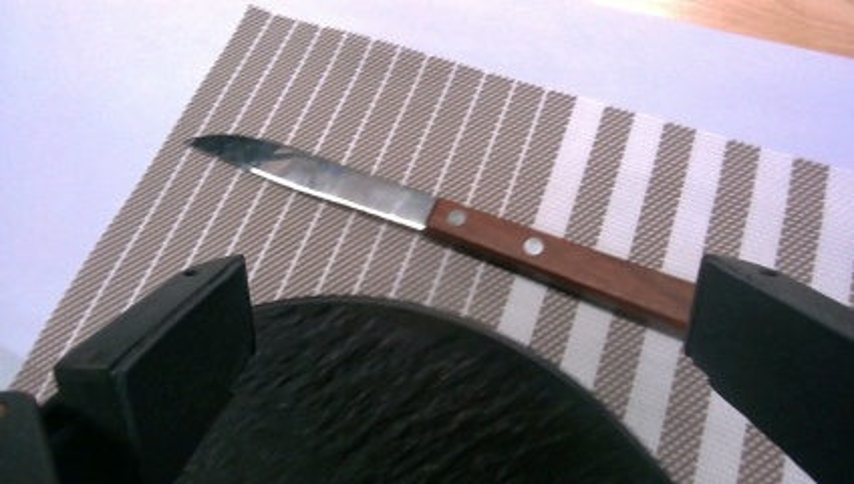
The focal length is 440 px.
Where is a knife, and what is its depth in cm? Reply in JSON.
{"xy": [615, 283], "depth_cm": 13.7}
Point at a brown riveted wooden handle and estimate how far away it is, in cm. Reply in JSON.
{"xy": [647, 295], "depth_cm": 13.5}
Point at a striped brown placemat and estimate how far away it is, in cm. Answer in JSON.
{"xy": [621, 180], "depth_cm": 15.8}
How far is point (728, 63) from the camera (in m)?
0.172
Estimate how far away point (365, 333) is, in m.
0.126
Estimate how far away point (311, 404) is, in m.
0.126
